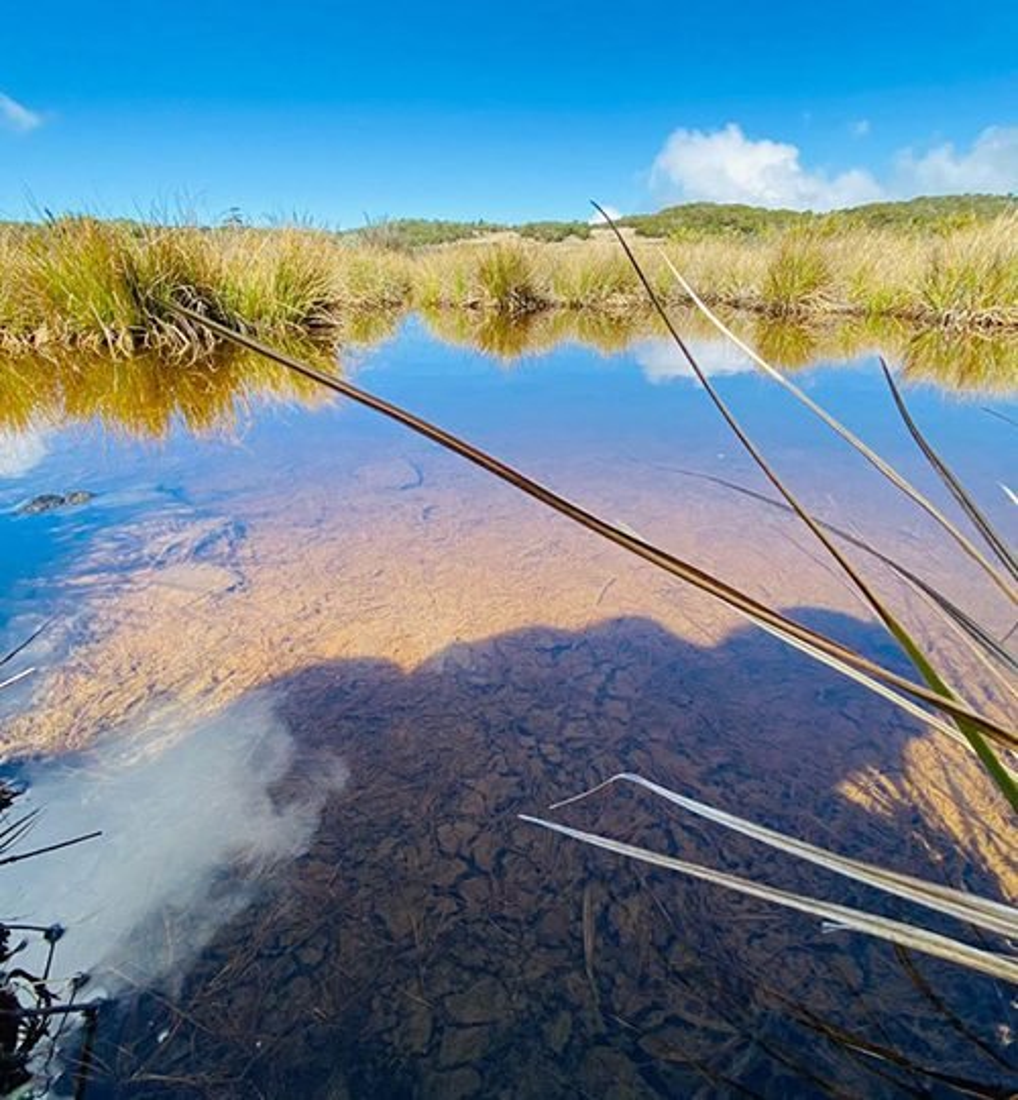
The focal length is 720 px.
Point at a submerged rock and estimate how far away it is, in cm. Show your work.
Location: (55, 502)
Endpoints: (19, 510), (94, 493)
Apparent size = sqrt((94 - 19)**2 + (510 - 493)**2) = 77 px
Actual size ~ 30.1 cm
Distance = focal length * actual size / apparent size = 720 * 30.1 / 77 = 281.5 cm
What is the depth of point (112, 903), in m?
1.684
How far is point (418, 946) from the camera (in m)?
1.667
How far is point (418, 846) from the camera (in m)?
1.794
